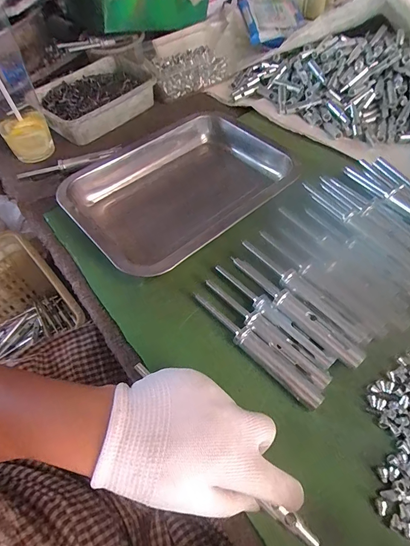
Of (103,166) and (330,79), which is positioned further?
(330,79)

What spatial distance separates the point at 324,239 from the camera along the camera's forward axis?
0.342 meters

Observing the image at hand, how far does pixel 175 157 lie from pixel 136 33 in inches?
13.66

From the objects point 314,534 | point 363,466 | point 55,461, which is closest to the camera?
point 55,461

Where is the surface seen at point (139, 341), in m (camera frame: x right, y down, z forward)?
(-0.063, 0.066, 0.321)

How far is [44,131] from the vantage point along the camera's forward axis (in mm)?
485

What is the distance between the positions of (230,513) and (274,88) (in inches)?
22.25

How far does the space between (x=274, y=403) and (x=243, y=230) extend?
185 mm

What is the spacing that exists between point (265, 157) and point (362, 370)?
0.926 feet

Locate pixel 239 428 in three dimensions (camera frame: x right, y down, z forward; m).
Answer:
(0.022, 0.100, 0.215)

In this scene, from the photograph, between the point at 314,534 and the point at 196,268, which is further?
the point at 196,268

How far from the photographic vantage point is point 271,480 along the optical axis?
211 mm

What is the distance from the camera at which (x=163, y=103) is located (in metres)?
0.562

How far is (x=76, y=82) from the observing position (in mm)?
561

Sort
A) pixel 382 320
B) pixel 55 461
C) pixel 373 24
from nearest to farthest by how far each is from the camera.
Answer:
pixel 55 461 < pixel 382 320 < pixel 373 24

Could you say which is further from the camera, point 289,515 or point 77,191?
point 77,191

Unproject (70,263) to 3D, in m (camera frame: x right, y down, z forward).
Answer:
(-0.154, -0.010, 0.384)

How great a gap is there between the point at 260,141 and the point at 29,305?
0.838 meters

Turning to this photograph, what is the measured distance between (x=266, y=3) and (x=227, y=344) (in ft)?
2.202

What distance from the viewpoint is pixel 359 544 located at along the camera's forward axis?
9.17 inches

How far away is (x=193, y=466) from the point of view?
198mm

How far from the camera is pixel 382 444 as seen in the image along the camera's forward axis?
26.4cm

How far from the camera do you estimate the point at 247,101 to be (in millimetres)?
546
